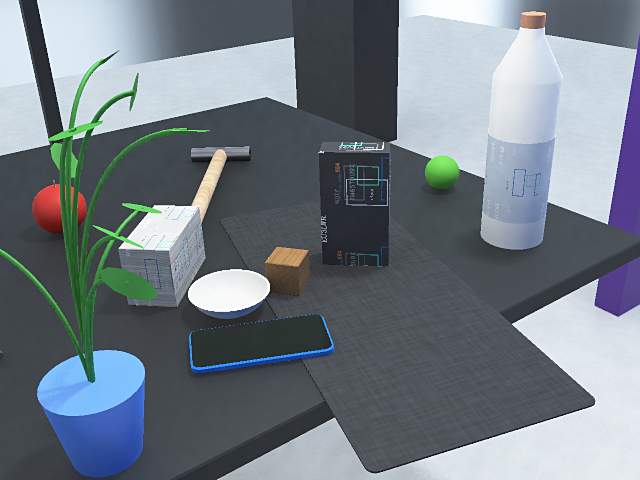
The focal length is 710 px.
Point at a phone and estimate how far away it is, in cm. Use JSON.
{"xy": [259, 343], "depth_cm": 78.7}
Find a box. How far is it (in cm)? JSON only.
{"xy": [355, 203], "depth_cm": 91.3}
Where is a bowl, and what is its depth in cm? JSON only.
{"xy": [229, 293], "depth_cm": 89.6}
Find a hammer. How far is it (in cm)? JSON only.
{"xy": [214, 170], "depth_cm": 123.2}
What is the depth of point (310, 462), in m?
1.60
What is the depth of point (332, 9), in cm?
323.4
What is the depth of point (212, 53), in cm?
554.6
